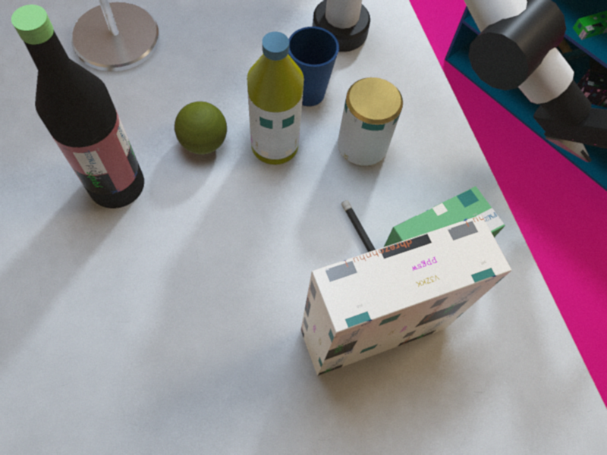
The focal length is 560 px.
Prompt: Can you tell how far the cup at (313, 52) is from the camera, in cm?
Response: 80.1 cm.

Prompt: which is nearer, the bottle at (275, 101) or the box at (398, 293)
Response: The box.

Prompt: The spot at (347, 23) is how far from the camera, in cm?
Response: 84.5 cm.

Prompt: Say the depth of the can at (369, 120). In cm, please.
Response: 69.6 cm.

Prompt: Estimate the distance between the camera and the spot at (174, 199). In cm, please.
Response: 75.6 cm.

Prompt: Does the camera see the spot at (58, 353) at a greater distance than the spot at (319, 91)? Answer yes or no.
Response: No.

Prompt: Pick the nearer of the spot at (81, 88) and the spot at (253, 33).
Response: The spot at (81, 88).

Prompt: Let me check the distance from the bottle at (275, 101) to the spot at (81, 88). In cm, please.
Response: 21.3 cm.

